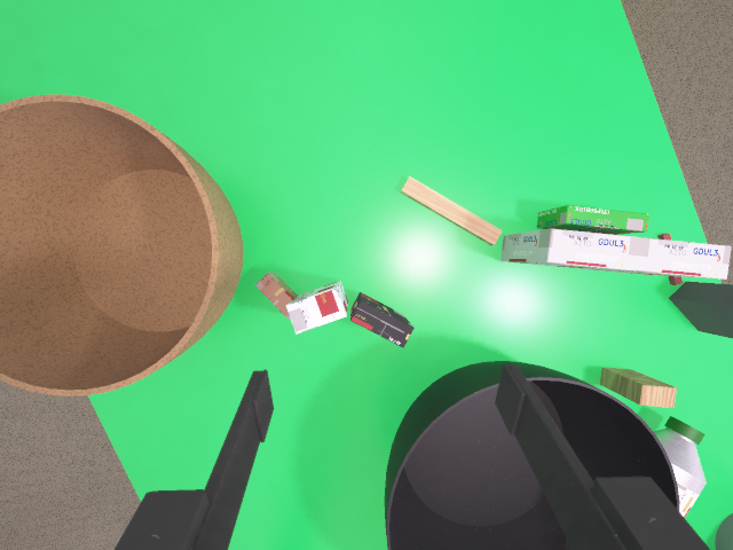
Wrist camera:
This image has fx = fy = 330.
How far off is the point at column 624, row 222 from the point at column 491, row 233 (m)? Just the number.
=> 0.125
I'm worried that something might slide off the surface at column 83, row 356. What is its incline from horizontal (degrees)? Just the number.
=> 81
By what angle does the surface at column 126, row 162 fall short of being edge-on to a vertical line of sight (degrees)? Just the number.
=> 19
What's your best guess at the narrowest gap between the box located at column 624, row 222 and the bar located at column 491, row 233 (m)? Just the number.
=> 0.044
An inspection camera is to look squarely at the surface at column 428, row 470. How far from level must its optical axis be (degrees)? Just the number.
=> 90
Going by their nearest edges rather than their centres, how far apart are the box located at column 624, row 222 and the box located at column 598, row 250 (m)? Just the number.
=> 0.012
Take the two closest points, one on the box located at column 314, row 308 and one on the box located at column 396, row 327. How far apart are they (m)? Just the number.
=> 0.006
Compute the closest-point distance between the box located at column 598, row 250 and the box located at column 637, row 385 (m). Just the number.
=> 0.113
